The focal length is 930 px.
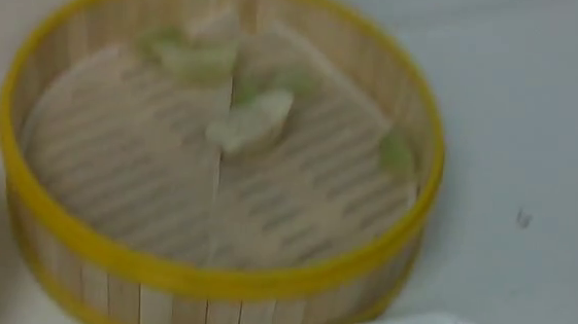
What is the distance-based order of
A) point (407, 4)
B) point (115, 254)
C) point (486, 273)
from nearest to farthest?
point (115, 254)
point (486, 273)
point (407, 4)

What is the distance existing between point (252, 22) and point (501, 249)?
233mm

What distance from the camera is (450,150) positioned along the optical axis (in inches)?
26.95

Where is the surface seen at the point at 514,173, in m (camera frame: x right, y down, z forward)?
(0.164, 0.008, 0.676)

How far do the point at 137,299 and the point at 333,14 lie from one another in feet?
0.859

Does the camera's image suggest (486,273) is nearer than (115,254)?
No

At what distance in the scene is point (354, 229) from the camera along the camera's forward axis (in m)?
0.553

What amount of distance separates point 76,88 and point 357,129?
0.609 feet

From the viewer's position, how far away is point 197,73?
62.8 centimetres

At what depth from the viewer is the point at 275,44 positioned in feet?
2.184

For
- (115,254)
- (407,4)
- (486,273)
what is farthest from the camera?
(407,4)

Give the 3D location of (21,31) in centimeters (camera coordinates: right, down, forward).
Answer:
(-17.3, -8.4, 61.5)

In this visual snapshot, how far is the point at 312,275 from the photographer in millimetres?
474

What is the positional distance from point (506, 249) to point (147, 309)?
0.853 feet

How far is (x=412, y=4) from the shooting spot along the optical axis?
744 mm

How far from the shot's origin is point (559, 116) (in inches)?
28.99

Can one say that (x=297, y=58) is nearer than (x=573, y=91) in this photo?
Yes

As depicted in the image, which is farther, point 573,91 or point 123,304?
point 573,91

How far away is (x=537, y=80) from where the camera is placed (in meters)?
0.770

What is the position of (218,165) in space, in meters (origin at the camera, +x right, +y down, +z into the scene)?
(-0.044, 0.002, 0.581)

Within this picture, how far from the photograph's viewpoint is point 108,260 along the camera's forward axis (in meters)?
0.466

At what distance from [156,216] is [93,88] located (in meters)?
0.121

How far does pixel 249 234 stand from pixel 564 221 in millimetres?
238
